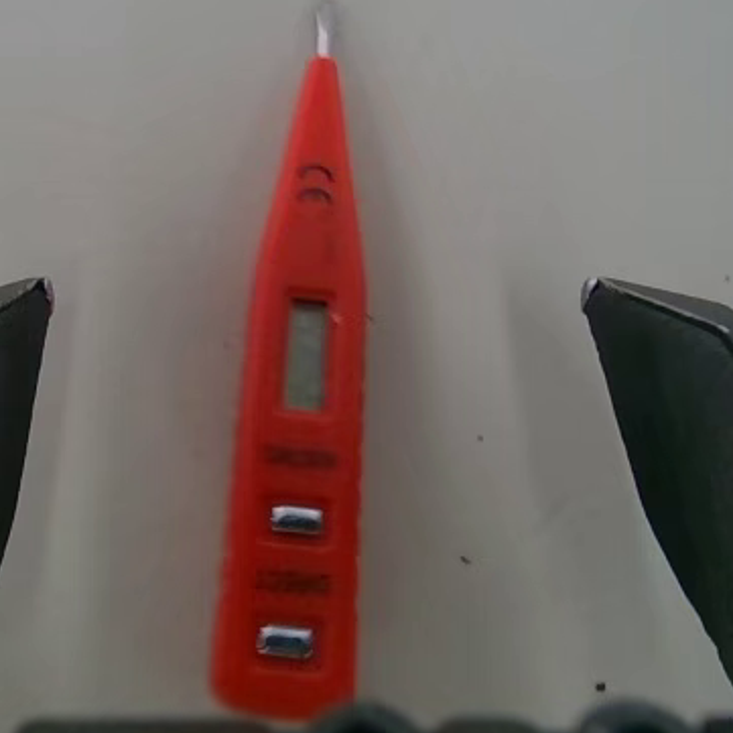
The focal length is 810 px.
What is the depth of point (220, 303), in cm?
12.1
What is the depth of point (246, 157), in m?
0.13
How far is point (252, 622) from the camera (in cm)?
9.2
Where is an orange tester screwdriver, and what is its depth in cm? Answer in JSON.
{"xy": [285, 620], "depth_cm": 9.3}
